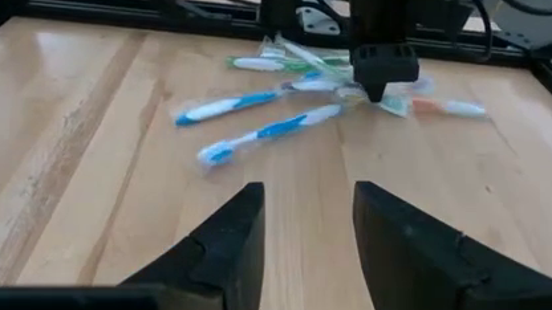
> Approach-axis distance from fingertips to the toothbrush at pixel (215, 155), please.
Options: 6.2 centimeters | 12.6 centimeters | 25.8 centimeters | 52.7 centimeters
25.8 centimeters
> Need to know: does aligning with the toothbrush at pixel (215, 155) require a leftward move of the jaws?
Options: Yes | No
Yes
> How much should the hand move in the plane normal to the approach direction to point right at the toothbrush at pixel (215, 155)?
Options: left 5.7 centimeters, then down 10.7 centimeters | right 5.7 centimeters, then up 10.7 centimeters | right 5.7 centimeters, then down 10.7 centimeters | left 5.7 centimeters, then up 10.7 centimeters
left 5.7 centimeters, then down 10.7 centimeters
